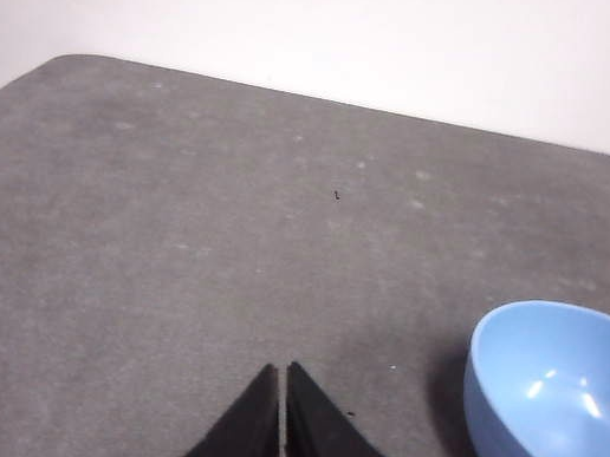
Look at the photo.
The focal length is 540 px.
(1) How far is the blue bowl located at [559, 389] from where the fingertips are?
Solution: 230 mm
